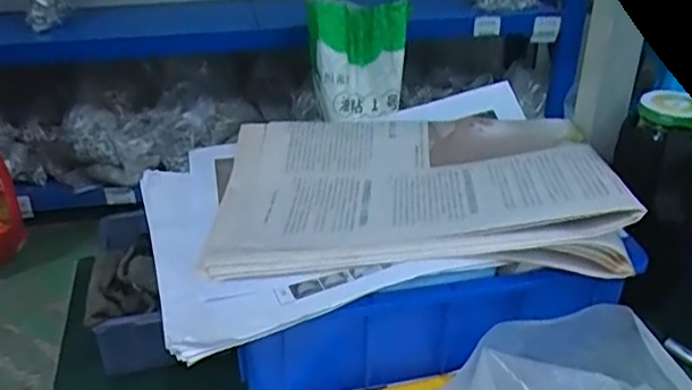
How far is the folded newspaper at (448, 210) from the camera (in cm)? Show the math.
Opposite edges: (206, 243), (645, 207)
True span ≈ 32.2 cm
Span in the image = √((645 − 206)² + (243 − 207)²) = 440 px
Focal length ≈ 660 px
Distance from the camera = focal length × true span / span in the image = 660 × 32.2 / 440 = 48.3 cm
